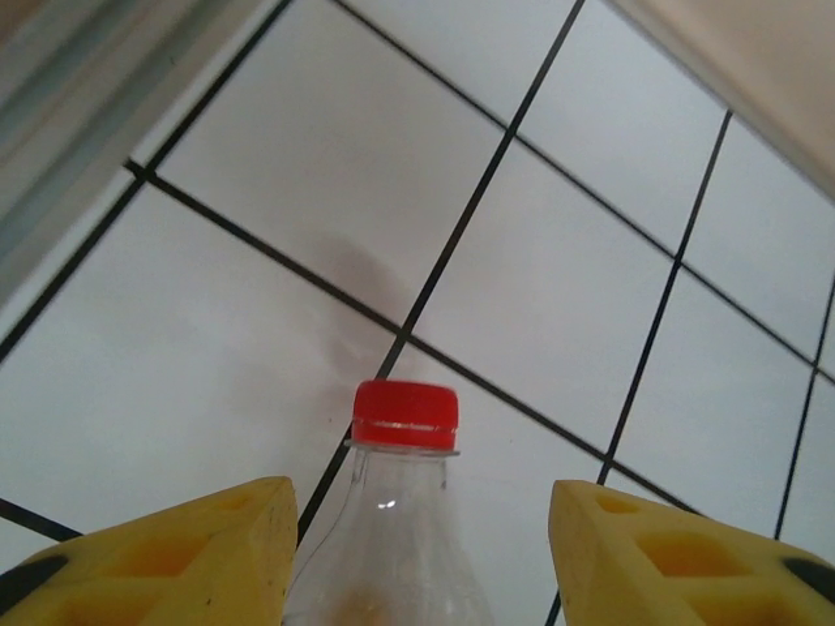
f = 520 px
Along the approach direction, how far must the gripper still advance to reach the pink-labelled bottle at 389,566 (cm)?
about 4.6 cm
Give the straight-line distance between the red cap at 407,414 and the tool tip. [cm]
about 4.5 cm
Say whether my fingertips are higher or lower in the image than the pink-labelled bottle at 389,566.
higher
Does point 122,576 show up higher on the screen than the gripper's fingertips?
no
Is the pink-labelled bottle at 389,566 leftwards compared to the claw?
yes
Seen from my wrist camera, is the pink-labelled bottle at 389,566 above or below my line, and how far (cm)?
down 7.7 cm
